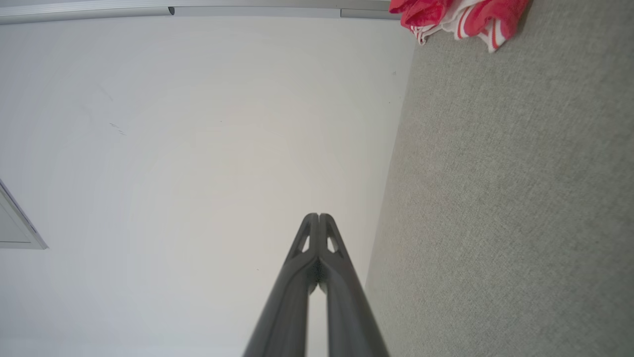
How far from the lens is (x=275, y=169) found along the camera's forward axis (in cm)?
66.5

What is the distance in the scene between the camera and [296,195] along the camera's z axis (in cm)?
70.7

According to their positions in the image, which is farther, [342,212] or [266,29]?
[342,212]

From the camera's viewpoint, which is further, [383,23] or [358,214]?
[358,214]

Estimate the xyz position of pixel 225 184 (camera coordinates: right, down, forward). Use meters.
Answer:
(-0.253, -0.034, 0.677)

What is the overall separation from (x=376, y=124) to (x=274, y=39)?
1.003 feet

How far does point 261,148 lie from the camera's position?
63.7 cm

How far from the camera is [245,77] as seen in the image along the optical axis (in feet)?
1.843

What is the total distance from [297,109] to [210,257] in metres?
0.531

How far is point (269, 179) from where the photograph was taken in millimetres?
678

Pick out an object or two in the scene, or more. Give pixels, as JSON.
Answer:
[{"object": "garment", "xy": [460, 15]}]

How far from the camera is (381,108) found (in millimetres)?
602

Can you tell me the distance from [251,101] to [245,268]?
0.520 m

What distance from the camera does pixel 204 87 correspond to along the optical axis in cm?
56.9

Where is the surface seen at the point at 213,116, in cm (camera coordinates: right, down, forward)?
(-25.4, -19.6, 59.8)

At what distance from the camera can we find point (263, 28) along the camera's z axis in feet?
1.713

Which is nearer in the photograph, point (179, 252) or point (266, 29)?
point (266, 29)

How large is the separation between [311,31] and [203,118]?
323mm
